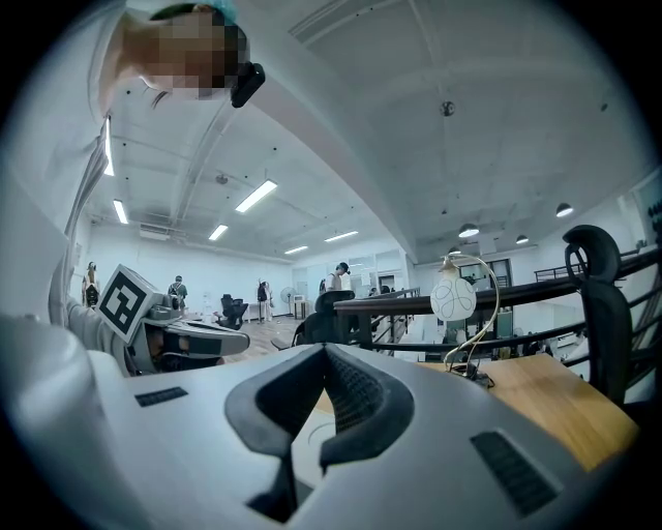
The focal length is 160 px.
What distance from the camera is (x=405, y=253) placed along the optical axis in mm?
4572

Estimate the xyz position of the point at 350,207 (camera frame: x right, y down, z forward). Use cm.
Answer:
(63.3, -174.5, 437.7)

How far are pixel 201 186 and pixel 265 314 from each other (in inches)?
169.32

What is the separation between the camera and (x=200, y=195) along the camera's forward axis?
9.497ft

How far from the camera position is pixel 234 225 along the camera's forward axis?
14.698 feet

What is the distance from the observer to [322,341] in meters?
1.03

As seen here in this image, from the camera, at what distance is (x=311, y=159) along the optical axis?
2668mm

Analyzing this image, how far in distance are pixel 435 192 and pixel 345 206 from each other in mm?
2393

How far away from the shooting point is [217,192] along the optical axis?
2980 mm

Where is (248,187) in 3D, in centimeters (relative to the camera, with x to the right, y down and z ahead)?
(-180.9, -180.0, 310.1)

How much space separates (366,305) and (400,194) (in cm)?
349.6

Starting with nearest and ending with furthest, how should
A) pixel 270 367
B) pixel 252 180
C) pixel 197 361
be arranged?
pixel 270 367 → pixel 197 361 → pixel 252 180

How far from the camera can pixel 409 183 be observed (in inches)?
115.71

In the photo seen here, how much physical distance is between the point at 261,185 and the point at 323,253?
3.72 m

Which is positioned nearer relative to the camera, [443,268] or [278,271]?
[443,268]

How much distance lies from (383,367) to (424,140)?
318.9cm

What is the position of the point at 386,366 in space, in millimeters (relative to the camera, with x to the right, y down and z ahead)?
(30, 52, 70)

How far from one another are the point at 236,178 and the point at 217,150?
76.4cm

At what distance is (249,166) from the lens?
2.55 m

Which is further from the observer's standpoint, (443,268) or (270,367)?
(443,268)

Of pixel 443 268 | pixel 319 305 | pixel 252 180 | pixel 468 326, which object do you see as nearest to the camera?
pixel 443 268

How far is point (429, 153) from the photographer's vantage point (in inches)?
83.94
